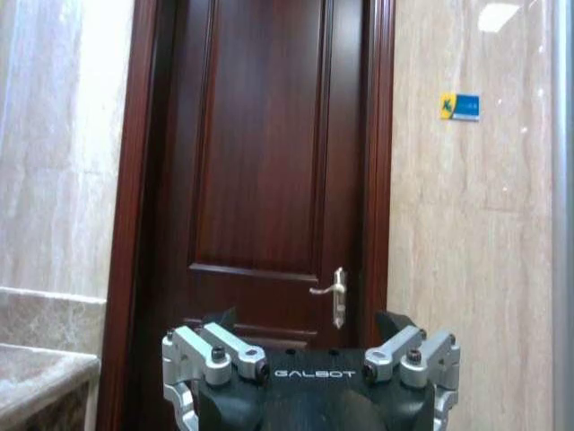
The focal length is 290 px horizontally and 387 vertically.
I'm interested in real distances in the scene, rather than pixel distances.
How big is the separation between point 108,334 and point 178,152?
0.452 meters

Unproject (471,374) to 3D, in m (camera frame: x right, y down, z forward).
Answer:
(0.506, 0.331, 0.817)

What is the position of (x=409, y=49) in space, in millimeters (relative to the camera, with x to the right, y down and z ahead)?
(362, -387, 893)

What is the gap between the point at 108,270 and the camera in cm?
81.3

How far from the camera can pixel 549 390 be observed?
0.810m

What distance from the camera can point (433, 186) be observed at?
0.861 meters

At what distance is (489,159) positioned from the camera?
867 millimetres

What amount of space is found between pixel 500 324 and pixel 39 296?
131.0 cm

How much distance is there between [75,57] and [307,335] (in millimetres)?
954

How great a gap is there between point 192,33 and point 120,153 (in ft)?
1.291

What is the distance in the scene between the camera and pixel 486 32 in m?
0.897

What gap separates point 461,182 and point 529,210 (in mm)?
207

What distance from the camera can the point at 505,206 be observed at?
856 mm

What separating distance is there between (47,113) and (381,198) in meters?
1.010

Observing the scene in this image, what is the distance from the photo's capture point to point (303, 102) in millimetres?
973

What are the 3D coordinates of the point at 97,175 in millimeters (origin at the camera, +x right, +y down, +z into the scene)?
(-574, -95, 858)

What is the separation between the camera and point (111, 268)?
0.812 metres

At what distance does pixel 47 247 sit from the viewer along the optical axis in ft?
2.752
